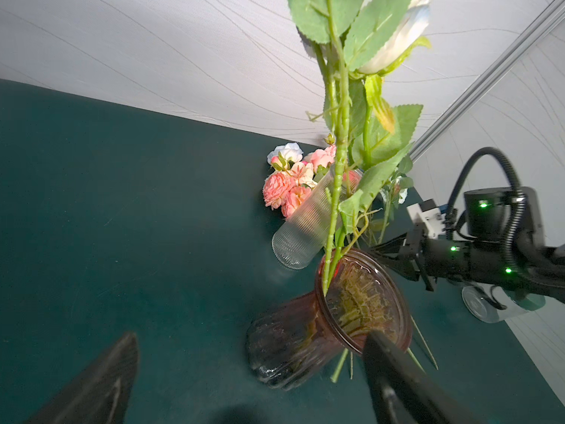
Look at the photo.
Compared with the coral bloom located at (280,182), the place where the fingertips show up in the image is lower.
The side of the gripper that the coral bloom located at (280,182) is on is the right.
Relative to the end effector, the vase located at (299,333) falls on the right.
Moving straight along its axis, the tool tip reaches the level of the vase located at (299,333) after 121 mm.
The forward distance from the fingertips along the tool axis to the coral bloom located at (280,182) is 408 mm.
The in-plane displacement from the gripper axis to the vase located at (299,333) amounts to 54 mm to the right and 148 mm down.
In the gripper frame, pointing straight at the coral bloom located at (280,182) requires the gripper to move down.
